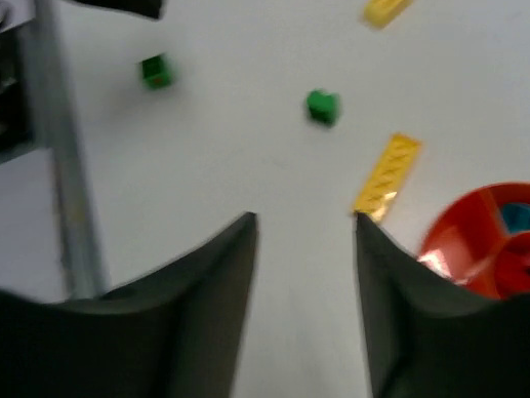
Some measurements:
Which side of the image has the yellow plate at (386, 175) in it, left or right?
Right
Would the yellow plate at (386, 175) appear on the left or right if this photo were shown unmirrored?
Right
